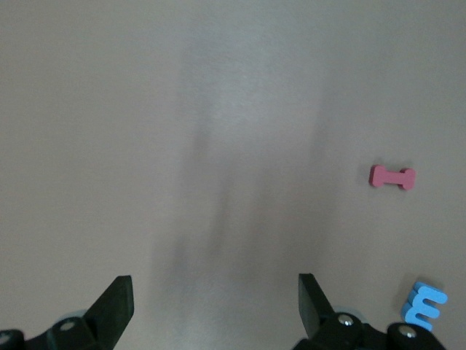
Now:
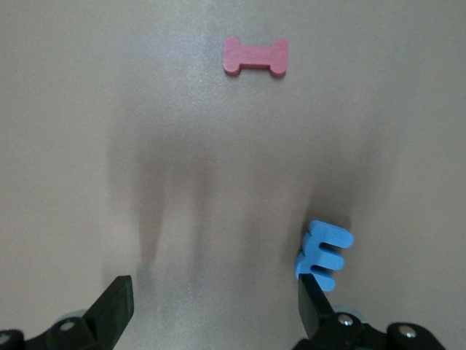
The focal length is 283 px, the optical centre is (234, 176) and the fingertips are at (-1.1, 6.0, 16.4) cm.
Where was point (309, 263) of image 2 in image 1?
[415, 311]
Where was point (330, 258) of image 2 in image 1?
[430, 309]
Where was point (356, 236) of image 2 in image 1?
[451, 297]
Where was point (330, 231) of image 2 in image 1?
[430, 291]
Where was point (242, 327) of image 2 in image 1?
out of view
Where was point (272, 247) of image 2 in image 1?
[386, 297]
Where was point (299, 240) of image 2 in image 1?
[407, 295]
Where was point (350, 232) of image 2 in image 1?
[445, 293]
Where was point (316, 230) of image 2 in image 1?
[421, 289]
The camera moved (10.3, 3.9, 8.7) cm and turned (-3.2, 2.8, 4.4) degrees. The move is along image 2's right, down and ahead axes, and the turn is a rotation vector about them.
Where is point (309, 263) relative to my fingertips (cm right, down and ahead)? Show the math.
Match in image 1: (415, 311)
Lens distortion: small
Without the rotation = (415, 311) rotated by (3.2, -2.8, -4.4) degrees = (401, 276)
Parallax in x = 401 - 309 = 92 px
Pixels from centre = 401 - 234 = 167 px
Depth = (focal length * move right - pixels from centre * move ahead) / parallax = (283 * 10.3 - 167 * 8.7) / 92 = (2914.9 - 1452.9) / 92 = 1462 / 92 = 15.9 cm
Right of the camera = (x - centre x) * depth / focal length = (309 - 234) * 15.9 / 283 = 4.2 cm
Down from the camera = (y - centre y) * depth / focal length = (263 - 176) * 15.9 / 283 = 4.9 cm
From the fingertips = (right, down, depth) - fingertips = (4.2, 4.9, 15.9) - (-1.1, 6.0, 16.4) = (5.3, -1.1, -0.5) cm
Would closing now pinch that exact spot? no
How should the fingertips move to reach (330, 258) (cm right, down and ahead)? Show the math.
Match in image 1: (430, 309)
Lens distortion: small
Without the rotation = (430, 309) rotated by (3.2, -2.8, -4.4) degrees = (415, 272)
Parallax in x = 415 - 330 = 85 px
Pixels from centre = 415 - 234 = 181 px
Depth = (focal length * move right - pixels from centre * move ahead) / parallax = (283 * 10.3 - 181 * 8.7) / 85 = (2914.9 - 1574.7) / 85 = 1340.2 / 85 = 15.8 cm
Right of the camera = (x - centre x) * depth / focal length = (330 - 234) * 15.8 / 283 = 5.4 cm
Down from the camera = (y - centre y) * depth / focal length = (258 - 176) * 15.8 / 283 = 4.6 cm
From the fingertips = (right, down, depth) - fingertips = (5.4, 4.6, 15.8) - (-1.1, 6.0, 16.4) = (6.5, -1.4, -0.6) cm
Would closing now pinch that exact spot? no
